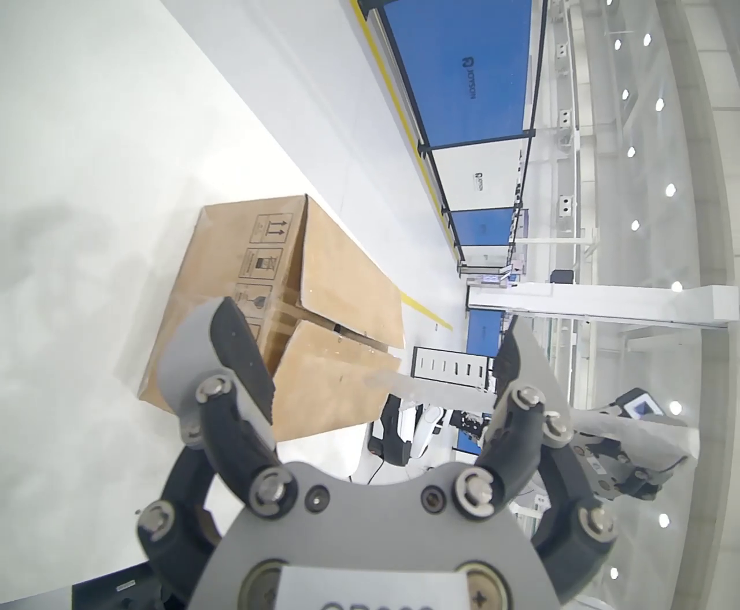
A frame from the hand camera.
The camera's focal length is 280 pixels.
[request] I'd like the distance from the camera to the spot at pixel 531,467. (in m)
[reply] The spot at pixel 531,467 sits about 0.069 meters away.
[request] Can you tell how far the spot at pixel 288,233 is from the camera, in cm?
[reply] That's 26.6 centimeters.
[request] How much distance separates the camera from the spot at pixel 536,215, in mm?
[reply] Maybe 5753 millimeters.
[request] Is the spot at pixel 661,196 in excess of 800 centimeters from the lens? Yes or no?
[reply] No.
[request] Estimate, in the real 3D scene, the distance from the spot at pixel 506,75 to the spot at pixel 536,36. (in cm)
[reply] approx 32.7 centimeters
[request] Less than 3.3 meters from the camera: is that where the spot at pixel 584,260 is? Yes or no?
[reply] No.
